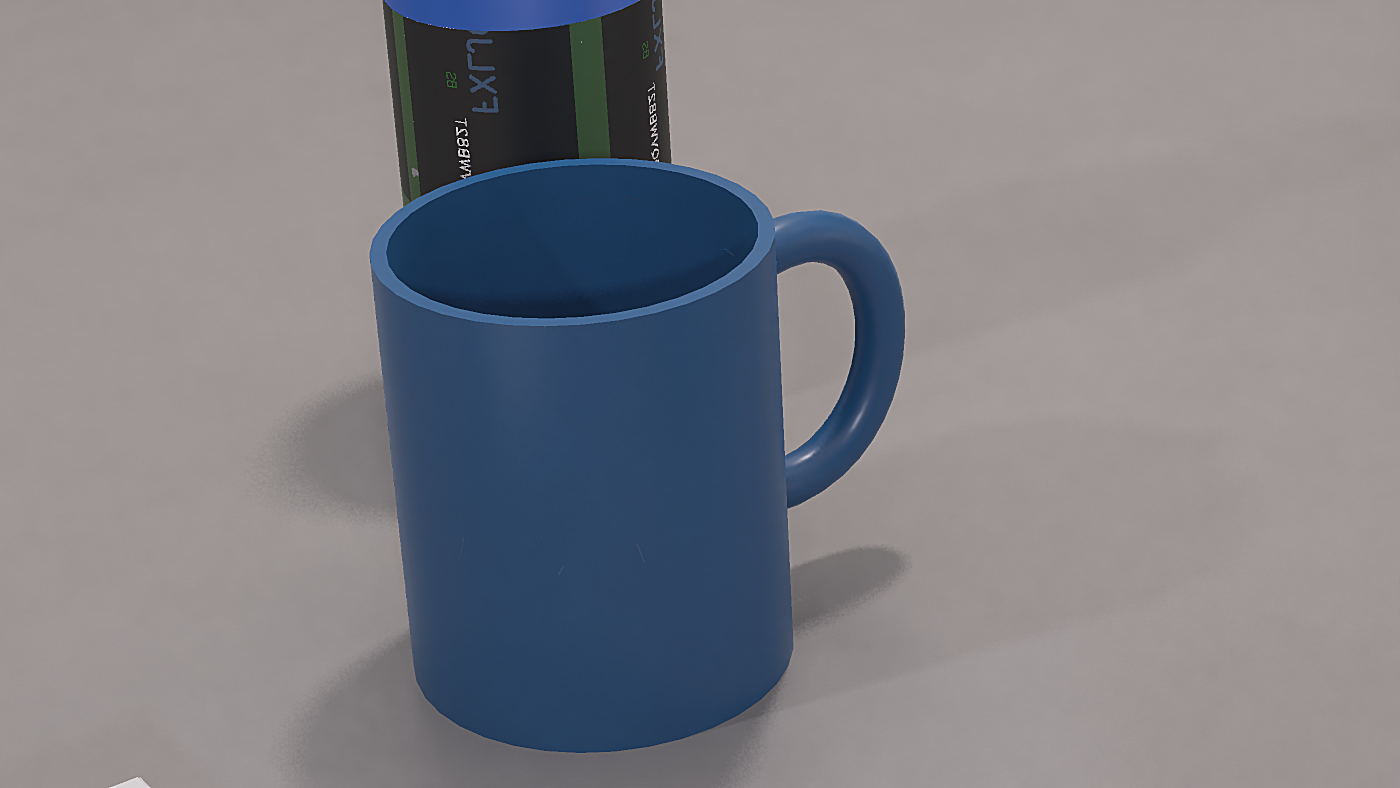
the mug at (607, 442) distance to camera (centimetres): 55.4
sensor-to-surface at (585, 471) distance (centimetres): 55.6
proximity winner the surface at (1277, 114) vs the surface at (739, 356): surface at (739, 356)
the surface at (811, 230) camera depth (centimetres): 60.2
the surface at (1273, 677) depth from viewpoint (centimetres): 59.2
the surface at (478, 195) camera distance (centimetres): 60.1
